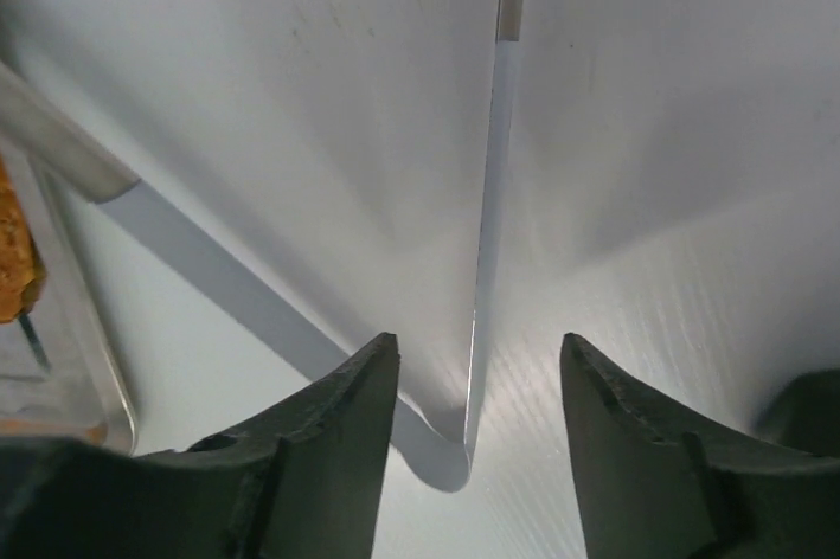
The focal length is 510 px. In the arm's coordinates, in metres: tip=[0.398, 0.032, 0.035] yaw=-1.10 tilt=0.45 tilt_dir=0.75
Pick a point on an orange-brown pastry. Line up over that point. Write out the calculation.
Orange-brown pastry: pixel (11, 272)
Spot straight below the gripper: (489, 303)
Offset right in the picture ~ -0.174 m
Offset up in the picture ~ 0.003 m
Picture right, in the arm's axes = (cos(yaw), sin(yaw)) = (cos(-1.10), sin(-1.10)) = (0.454, -0.891)
Picture up, in the arm's axes = (-sin(yaw), cos(yaw)) = (0.891, 0.454)
Move = offset right * picture right + offset up * picture up = -0.174 * (0.454, -0.891) + 0.003 * (0.891, 0.454) = (-0.076, 0.156) m
Goal = tip + move = (0.398, 0.032) + (-0.076, 0.156) = (0.322, 0.188) m
Length of the move = sqrt((-0.076)**2 + 0.156**2) = 0.174 m
Lined up before moving (within 0.02 m)? 0.174 >= 0.02, so no
